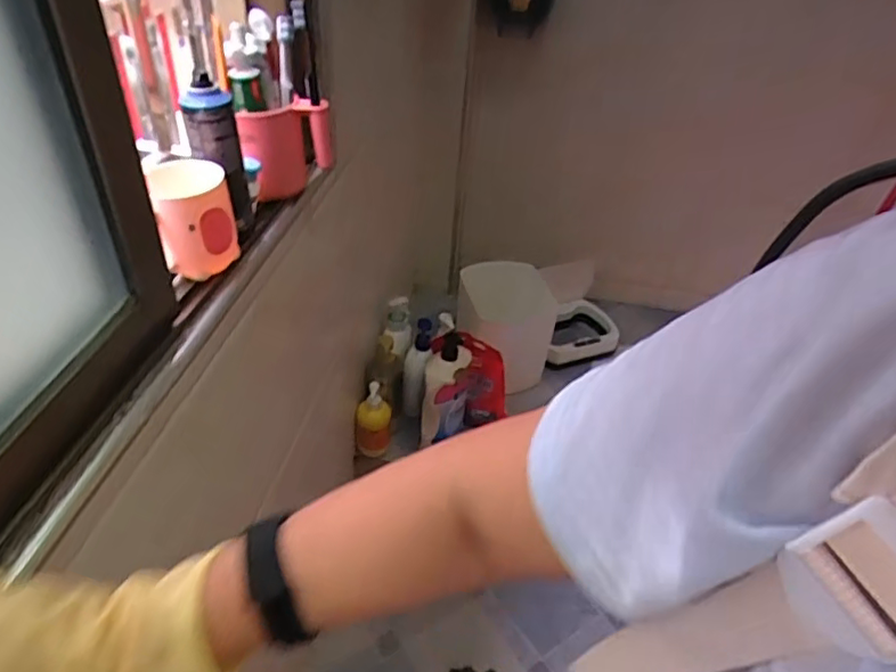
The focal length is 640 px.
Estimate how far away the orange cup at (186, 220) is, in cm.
67.1
